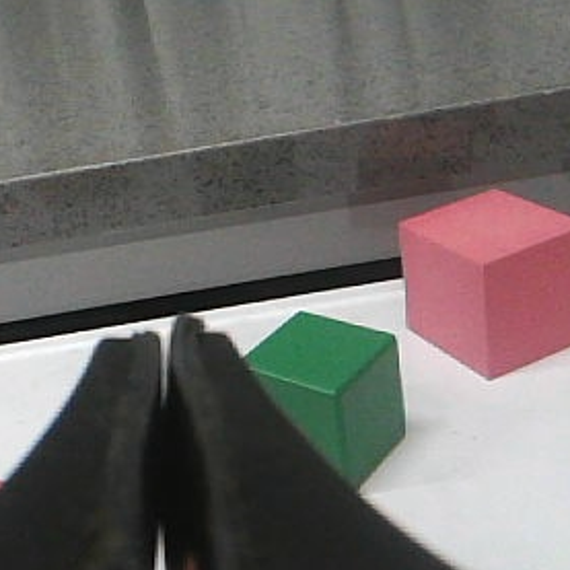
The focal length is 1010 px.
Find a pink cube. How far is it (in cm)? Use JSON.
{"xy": [496, 264], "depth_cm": 44.6}
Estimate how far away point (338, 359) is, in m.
0.409
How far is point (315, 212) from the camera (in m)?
0.553
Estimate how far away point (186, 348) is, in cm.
11.5
